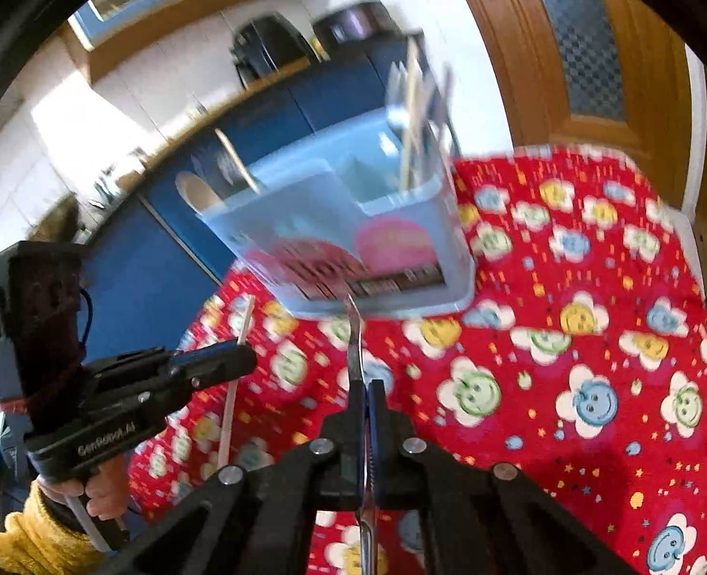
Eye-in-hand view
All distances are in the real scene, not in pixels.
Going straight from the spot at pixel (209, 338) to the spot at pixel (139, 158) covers 45.5 centimetres.
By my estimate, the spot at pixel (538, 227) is 23.1 centimetres from the camera.
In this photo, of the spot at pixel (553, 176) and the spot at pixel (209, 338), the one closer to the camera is the spot at pixel (553, 176).
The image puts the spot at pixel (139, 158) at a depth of 45.7 centimetres.
